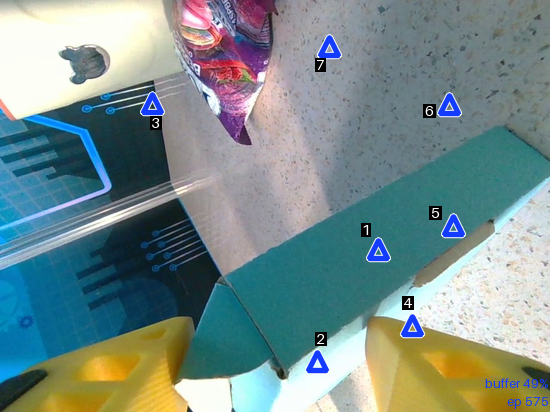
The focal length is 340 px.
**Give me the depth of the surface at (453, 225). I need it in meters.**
0.10

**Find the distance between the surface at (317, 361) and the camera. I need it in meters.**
0.09

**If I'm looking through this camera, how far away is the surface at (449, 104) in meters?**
0.15

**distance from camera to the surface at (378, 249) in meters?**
0.10

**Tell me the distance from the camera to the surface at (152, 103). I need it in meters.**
0.70

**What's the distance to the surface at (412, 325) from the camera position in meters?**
0.08

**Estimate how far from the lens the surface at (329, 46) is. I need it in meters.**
0.20

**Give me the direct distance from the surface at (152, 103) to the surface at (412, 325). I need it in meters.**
0.73

